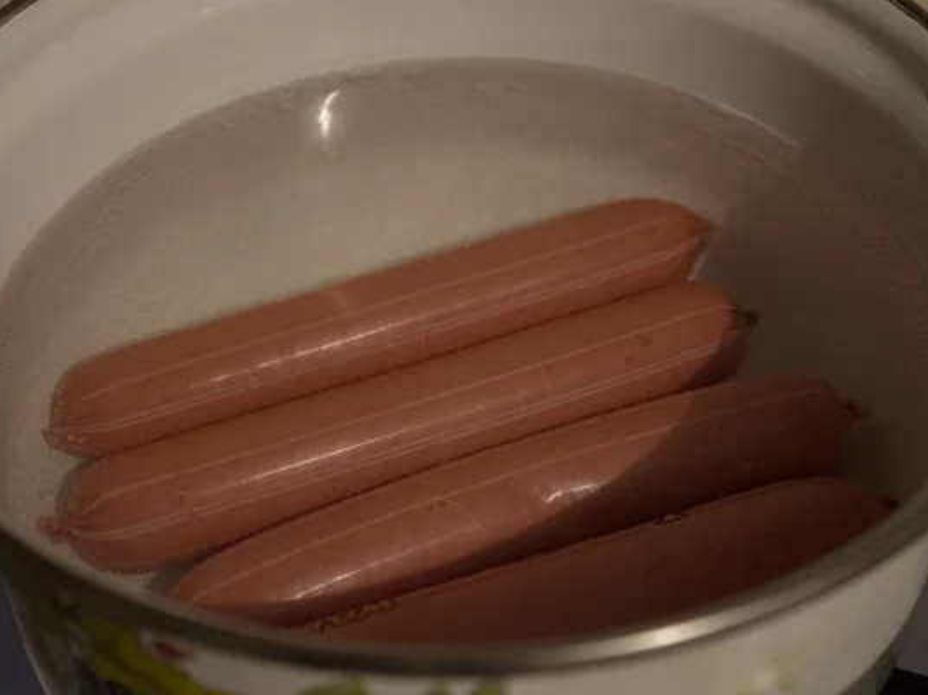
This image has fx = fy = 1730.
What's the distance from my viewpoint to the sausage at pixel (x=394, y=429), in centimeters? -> I'd say 30.7 cm.
